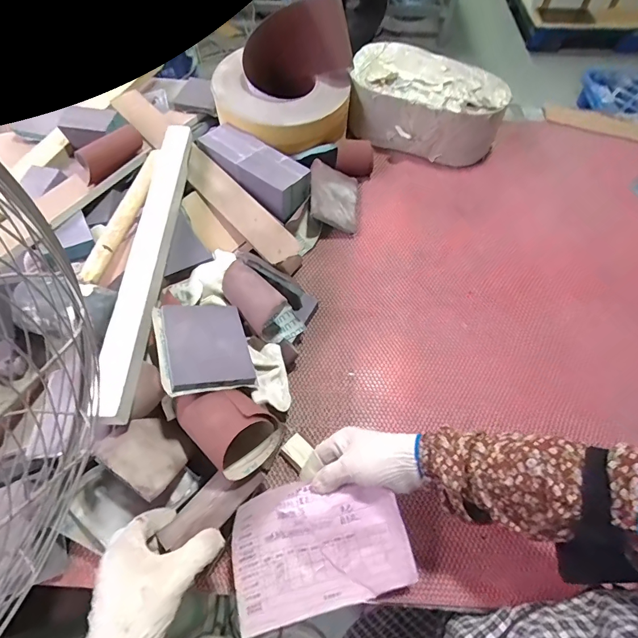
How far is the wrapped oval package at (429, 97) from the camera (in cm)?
79.7
